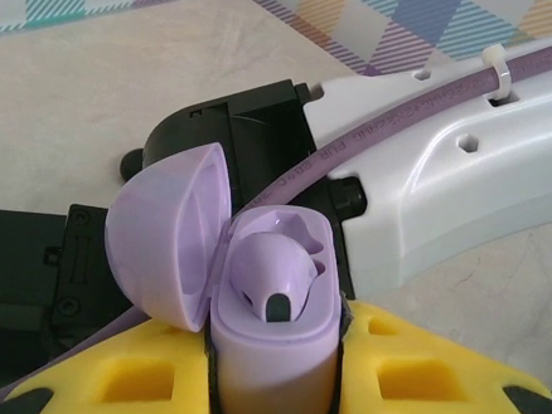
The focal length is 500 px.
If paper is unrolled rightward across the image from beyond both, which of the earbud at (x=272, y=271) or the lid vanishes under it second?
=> the earbud
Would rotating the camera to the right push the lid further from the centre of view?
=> yes
